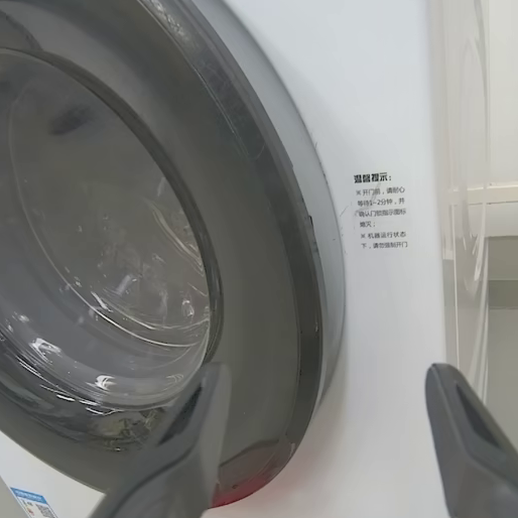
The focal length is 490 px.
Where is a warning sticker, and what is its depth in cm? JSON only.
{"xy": [381, 219], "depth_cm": 28.4}
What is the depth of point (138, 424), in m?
0.419
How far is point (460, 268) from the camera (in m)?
0.338
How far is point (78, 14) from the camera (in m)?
0.248
